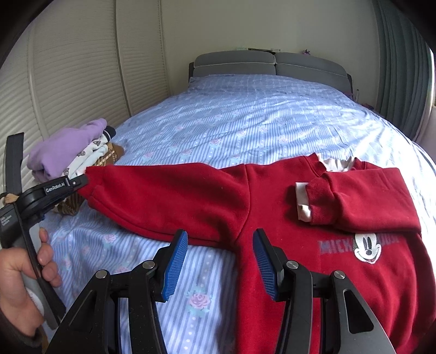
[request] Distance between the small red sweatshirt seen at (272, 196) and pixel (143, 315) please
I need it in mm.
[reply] Around 222 mm
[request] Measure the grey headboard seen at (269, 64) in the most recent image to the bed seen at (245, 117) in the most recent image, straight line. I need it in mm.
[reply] Around 1448 mm
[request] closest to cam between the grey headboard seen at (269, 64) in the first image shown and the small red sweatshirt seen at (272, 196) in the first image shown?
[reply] The small red sweatshirt
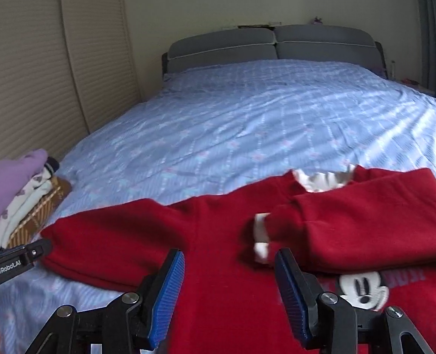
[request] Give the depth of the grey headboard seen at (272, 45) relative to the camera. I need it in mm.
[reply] Around 1592 mm
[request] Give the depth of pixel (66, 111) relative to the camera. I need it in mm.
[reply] Around 1291 mm
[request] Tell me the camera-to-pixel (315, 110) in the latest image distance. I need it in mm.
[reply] Around 601 mm
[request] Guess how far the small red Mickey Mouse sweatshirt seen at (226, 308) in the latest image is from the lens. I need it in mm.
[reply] Around 193 mm
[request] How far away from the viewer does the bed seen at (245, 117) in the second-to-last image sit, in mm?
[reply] Around 489 mm
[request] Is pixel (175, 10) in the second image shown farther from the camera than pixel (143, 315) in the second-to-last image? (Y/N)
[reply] Y
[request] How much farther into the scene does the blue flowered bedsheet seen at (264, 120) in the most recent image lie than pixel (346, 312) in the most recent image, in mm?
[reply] Around 514 mm
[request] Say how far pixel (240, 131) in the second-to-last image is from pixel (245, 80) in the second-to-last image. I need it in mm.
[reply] Around 1065 mm
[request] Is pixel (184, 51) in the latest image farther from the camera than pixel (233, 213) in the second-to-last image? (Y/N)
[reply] Y
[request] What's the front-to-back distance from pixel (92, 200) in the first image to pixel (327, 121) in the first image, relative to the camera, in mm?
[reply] Around 270 mm
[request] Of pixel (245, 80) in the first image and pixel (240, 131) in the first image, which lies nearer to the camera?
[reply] Pixel (240, 131) in the first image
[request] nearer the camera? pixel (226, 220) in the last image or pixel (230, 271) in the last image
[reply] Pixel (230, 271) in the last image
